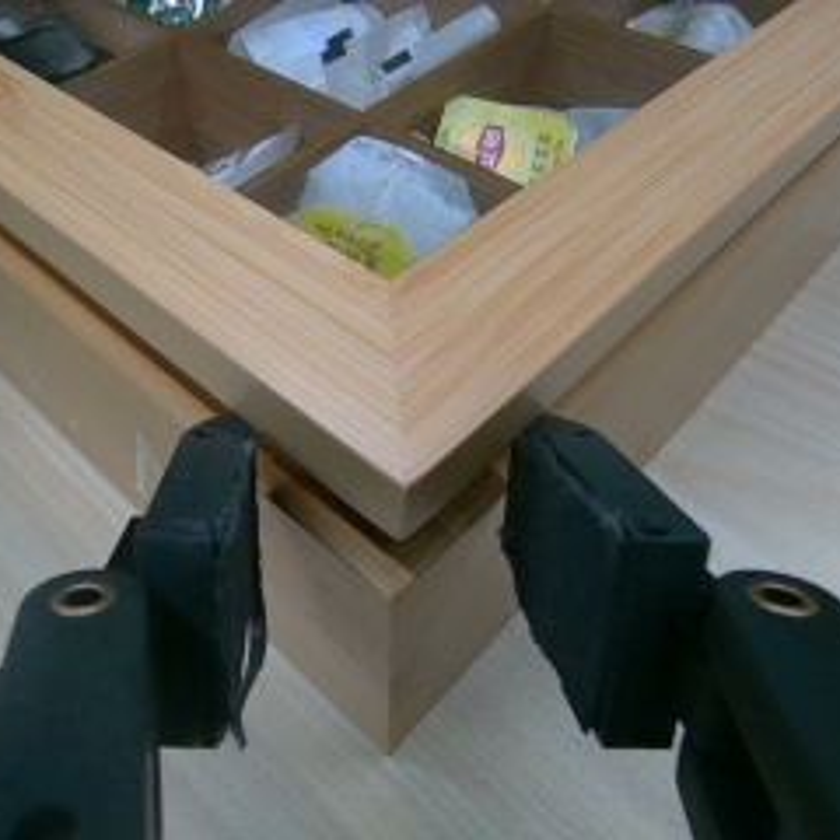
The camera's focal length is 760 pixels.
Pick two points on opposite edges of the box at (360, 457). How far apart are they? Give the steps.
Physical size ≈ 12.9 cm
Edge pixels: (360, 113), (360, 726)
Size in the image = 726 - 113 = 613 px
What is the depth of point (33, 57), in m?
0.195
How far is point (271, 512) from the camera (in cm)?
9.6
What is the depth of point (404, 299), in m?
0.092
